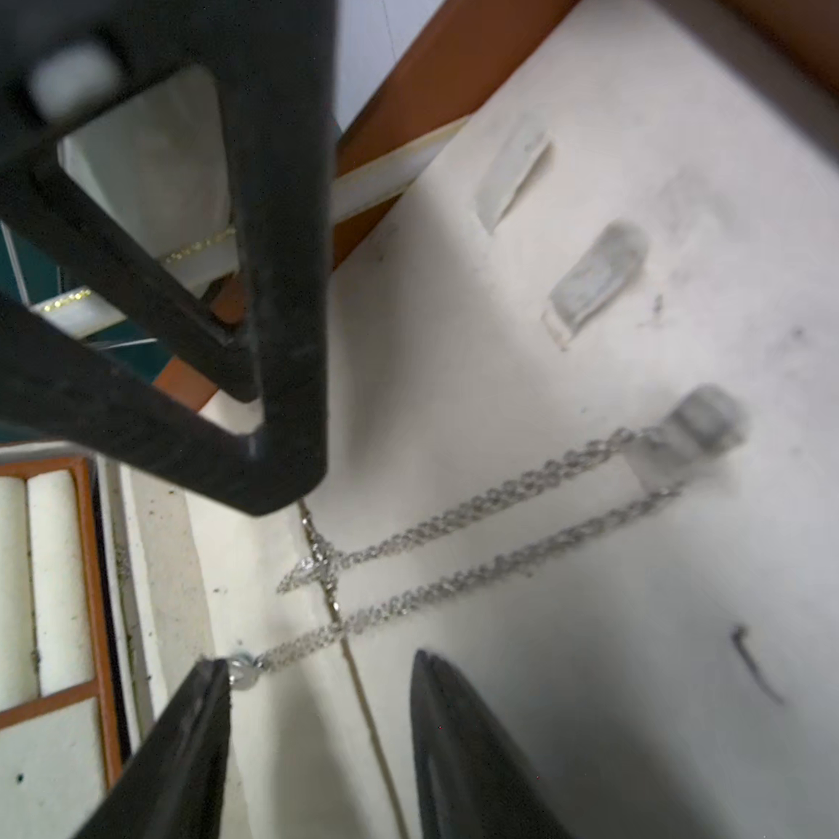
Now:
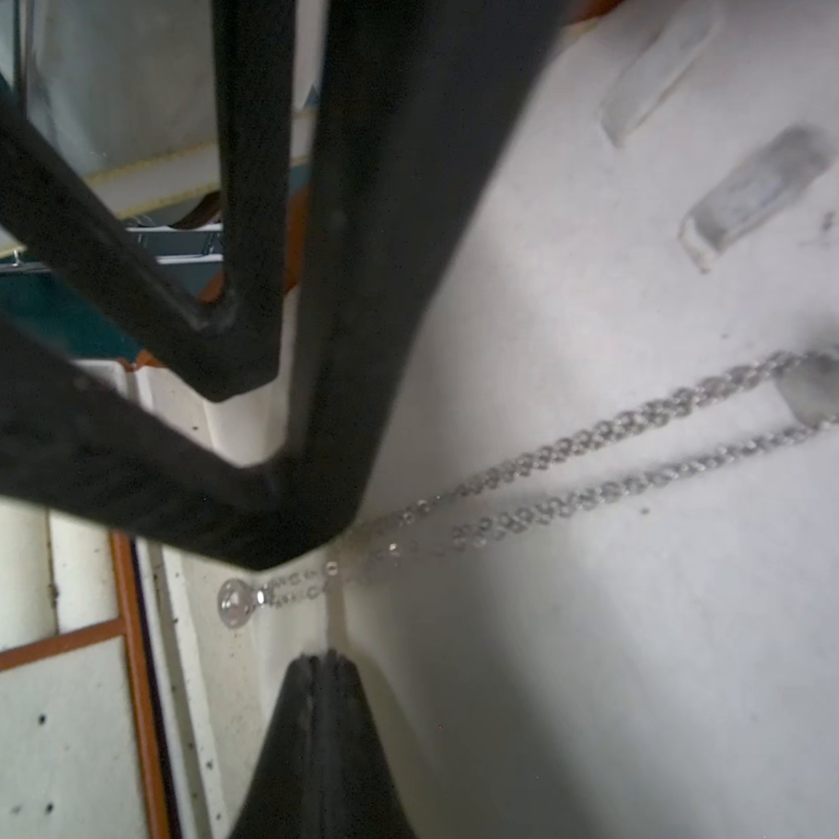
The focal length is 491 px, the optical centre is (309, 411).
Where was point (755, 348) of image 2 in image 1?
moved
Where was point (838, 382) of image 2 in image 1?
moved
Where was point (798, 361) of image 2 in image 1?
moved
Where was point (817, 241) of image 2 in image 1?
moved
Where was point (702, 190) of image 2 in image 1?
moved
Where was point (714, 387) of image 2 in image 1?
moved
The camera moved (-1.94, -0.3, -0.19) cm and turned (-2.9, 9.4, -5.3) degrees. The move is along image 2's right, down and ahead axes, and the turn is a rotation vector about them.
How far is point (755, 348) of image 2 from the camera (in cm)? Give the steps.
In image 1: it moved, so can't triangulate
Depth ~ 6.4 cm
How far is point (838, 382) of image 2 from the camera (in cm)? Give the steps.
In image 1: it moved, so can't triangulate
Depth ~ 5.8 cm
